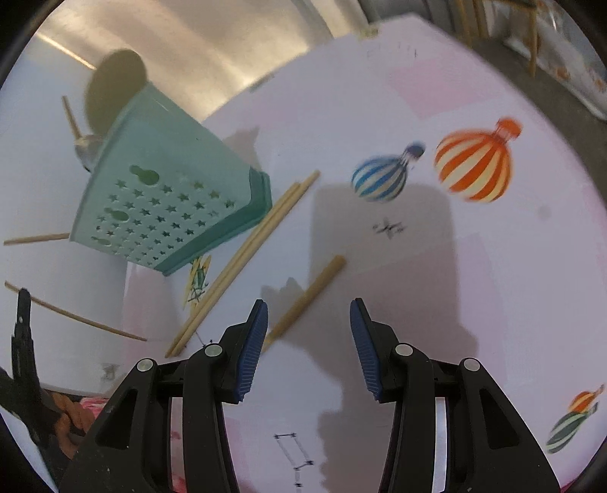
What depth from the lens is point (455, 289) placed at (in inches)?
4.48

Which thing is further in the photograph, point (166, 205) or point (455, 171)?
point (166, 205)

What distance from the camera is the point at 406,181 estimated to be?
0.484 feet

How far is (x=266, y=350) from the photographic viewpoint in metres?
0.160

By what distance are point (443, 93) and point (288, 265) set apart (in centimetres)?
20.6

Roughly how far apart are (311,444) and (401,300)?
117mm

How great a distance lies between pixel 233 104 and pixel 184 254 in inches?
10.83

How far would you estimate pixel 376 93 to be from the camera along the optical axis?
0.186 m

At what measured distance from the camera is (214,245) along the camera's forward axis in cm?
22.2

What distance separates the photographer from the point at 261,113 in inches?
10.52

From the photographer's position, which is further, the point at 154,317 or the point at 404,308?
the point at 154,317

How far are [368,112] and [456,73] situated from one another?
11.2 cm

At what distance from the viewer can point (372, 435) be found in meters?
0.106

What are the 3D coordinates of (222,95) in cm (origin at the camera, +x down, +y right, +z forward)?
(-92.1, -52.3, 110.6)

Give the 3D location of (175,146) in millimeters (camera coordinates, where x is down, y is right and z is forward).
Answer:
(-64, -84, 118)

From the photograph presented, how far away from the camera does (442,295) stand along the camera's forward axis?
4.59 inches

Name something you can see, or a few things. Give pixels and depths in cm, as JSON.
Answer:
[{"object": "thick wooden stick", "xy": [308, 296], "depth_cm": 15.8}, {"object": "pink cloth", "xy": [436, 265], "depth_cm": 12.3}, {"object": "basket", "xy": [170, 204], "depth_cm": 15.9}]

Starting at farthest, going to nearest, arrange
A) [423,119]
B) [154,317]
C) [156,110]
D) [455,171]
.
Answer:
[154,317], [423,119], [455,171], [156,110]
